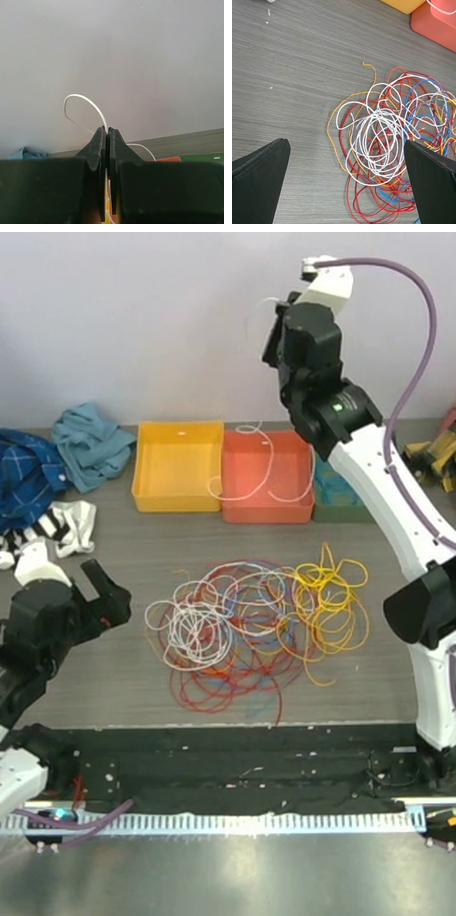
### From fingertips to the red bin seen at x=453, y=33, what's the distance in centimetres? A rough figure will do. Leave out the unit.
39

